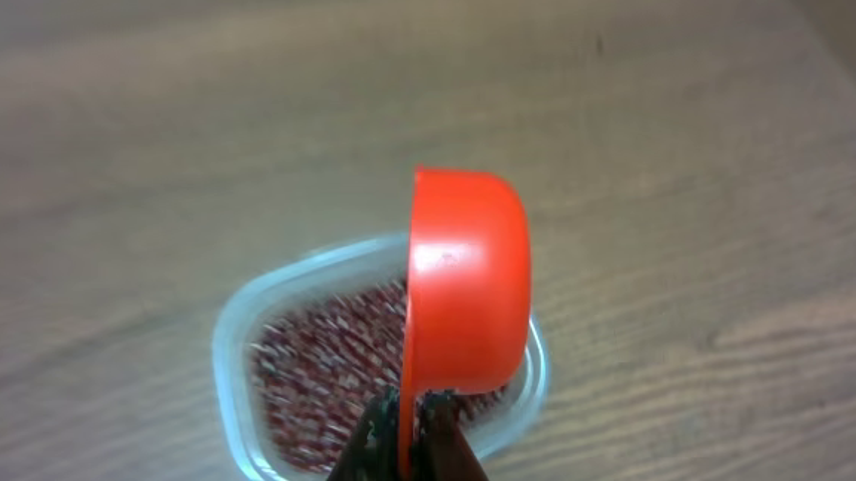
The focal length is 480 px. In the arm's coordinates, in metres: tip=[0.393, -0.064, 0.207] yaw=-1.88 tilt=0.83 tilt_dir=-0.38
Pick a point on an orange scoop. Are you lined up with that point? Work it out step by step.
Orange scoop: pixel (467, 285)
Going straight down, the gripper lands at: (392, 441)
Error right in the image ≈ 0.008 m
Error up in the image ≈ 0.025 m
Image right, in the arm's axes = (cos(yaw), sin(yaw)) = (cos(-1.88), sin(-1.88)) = (-0.304, -0.953)
Image up, in the arm's axes = (-sin(yaw), cos(yaw)) = (0.953, -0.304)
Move = error right × image right + error up × image up = 0.008 × (-0.304, -0.953) + 0.025 × (0.953, -0.304) = (0.021, -0.015) m
Goal = tip + move = (0.393, -0.064) + (0.021, -0.015) = (0.414, -0.079) m
Length of the move = √(0.021² + (-0.015)²) = 0.026 m
Lined up (within 0.02 m)? 0.026 ≥ 0.02, so no
